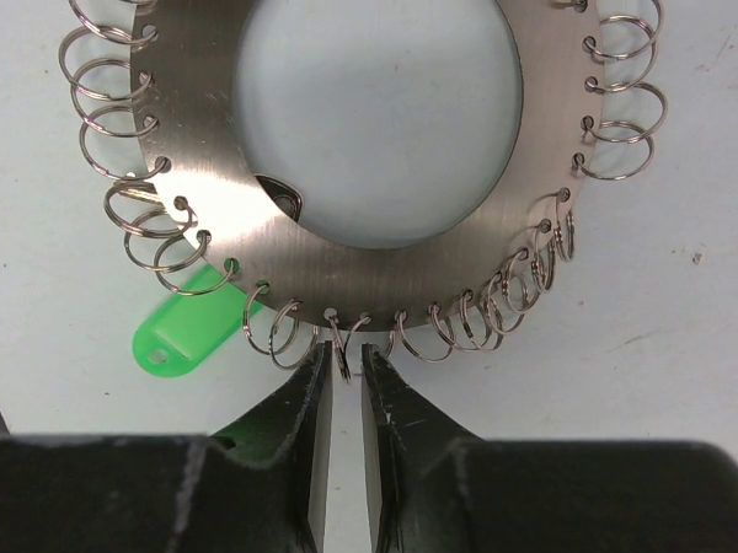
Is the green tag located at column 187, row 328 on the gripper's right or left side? Left.
